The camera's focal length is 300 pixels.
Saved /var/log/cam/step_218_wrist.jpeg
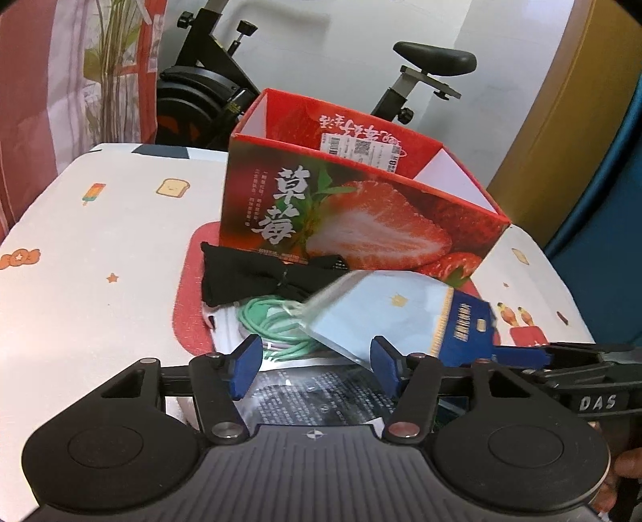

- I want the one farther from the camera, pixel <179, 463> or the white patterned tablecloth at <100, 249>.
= white patterned tablecloth at <100, 249>
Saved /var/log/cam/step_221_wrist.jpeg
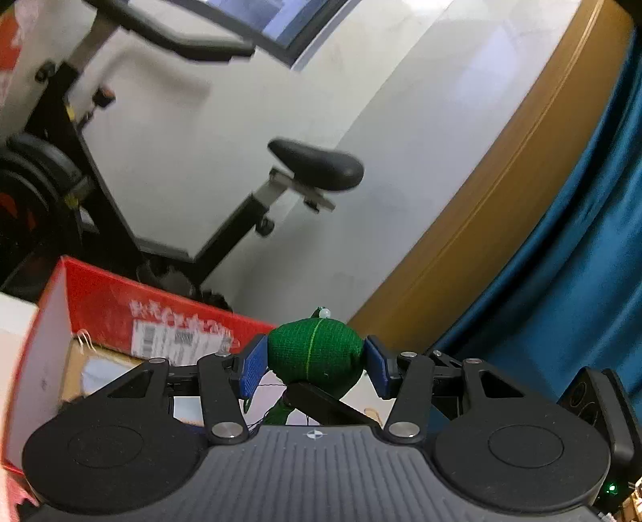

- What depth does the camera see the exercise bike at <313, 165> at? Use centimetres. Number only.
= 66.1
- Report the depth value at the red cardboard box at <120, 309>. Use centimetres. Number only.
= 28.9
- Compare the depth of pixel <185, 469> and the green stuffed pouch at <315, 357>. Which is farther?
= green stuffed pouch at <315, 357>
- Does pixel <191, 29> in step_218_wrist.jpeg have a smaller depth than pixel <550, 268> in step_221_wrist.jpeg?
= yep
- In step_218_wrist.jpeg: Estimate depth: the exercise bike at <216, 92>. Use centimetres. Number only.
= 68.5
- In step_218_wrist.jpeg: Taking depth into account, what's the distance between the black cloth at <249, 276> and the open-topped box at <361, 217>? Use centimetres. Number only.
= 12.0
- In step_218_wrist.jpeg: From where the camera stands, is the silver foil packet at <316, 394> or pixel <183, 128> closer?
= silver foil packet at <316, 394>
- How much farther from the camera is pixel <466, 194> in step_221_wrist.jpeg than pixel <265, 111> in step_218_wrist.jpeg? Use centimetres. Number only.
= 16.4
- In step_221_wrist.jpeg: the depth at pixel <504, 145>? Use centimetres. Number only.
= 50.4
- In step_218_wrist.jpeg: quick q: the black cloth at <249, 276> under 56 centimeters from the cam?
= yep
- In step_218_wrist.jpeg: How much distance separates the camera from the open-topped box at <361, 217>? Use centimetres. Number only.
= 28.5
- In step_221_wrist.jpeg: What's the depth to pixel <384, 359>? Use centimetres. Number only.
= 11.5
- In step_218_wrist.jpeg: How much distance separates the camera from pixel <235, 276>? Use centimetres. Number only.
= 25.2
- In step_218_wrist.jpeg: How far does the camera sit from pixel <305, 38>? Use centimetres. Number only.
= 82.2
